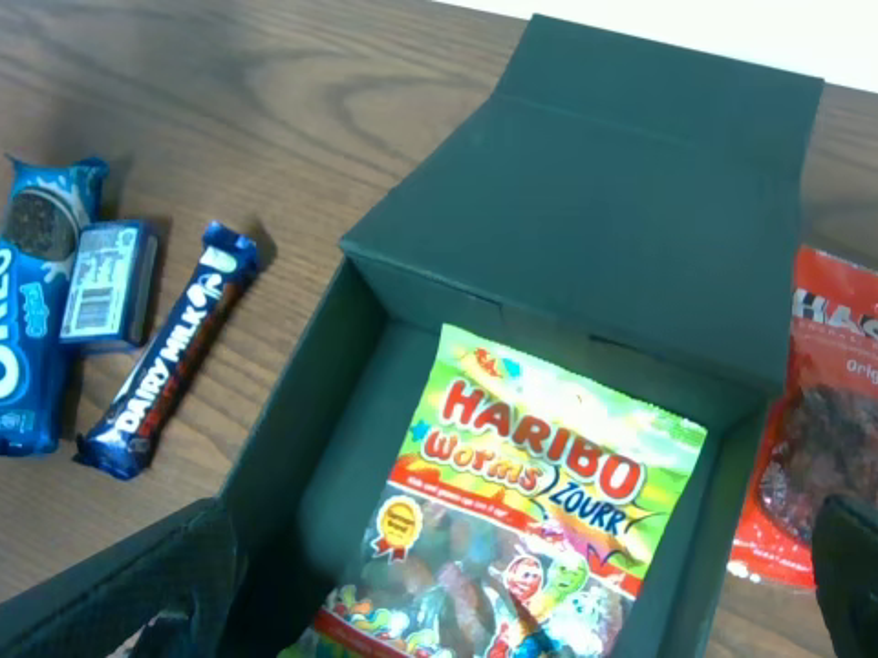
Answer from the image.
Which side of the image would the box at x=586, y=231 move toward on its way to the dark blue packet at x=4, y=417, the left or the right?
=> left
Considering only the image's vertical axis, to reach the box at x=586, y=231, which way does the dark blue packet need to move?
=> up
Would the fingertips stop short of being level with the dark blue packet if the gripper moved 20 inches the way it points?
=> no
